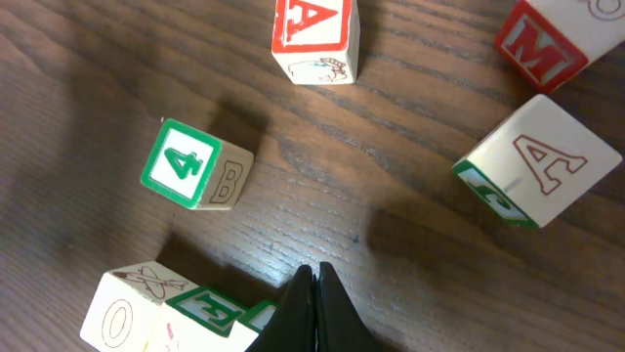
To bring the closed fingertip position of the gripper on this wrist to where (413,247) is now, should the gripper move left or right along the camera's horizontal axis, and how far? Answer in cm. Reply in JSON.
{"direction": "right", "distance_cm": 4.2}

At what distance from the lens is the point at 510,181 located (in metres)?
0.096

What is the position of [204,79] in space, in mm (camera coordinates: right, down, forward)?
(-54, -49, 162)

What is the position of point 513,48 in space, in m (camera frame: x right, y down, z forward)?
(0.078, -0.048, 0.120)

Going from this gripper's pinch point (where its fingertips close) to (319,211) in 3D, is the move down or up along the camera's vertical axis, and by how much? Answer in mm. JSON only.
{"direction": "up", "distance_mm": 19}

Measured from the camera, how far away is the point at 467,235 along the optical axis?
0.123 metres

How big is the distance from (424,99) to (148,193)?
14.0 centimetres

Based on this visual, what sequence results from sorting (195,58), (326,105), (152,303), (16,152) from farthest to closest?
1. (16,152)
2. (195,58)
3. (326,105)
4. (152,303)

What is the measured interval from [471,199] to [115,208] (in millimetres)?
172

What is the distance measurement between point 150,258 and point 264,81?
4.10 inches

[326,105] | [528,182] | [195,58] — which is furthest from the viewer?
[195,58]

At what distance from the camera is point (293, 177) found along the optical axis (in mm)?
144

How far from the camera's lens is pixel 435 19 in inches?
5.36

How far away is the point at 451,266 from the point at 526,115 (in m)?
0.061

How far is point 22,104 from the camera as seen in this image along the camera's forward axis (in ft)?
0.630

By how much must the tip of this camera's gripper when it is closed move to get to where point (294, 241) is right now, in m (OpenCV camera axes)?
(-0.007, -0.006, 0.046)

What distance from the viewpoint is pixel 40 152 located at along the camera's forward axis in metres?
0.184

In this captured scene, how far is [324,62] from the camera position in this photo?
123 millimetres

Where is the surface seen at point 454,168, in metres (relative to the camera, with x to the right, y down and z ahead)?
(0.056, -0.002, 0.122)

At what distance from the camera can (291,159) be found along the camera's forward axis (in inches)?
5.71

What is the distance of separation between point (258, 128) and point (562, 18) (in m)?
0.119

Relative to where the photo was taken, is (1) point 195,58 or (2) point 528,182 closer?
(2) point 528,182

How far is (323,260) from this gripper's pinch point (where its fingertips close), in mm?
42

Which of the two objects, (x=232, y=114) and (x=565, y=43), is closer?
(x=565, y=43)

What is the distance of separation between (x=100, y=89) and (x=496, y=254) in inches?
8.42

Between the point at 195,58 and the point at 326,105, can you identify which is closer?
the point at 326,105

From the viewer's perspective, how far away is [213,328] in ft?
0.382
